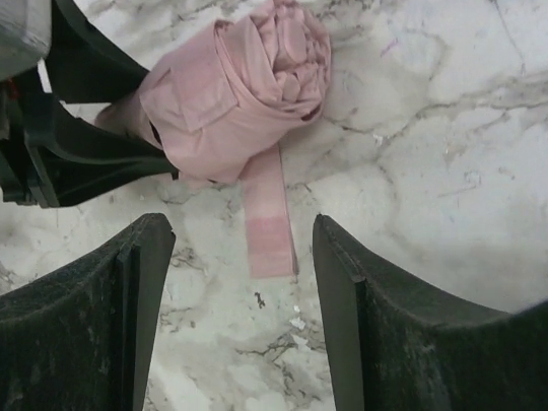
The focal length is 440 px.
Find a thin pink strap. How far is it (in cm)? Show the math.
Pixel: (268, 233)
Edges: (245, 215), (287, 210)
Apparent size = √((287 − 245)² + (215 − 210)²) = 42 px
True size ≈ 2.6 cm
Depth = focal length × true size / apparent size = 440 × 2.6 / 42 = 27.2 cm
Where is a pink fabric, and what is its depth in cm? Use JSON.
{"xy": [231, 90], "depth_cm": 20.0}
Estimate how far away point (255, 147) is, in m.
0.218
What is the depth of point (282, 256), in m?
0.249
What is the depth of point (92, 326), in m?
0.082
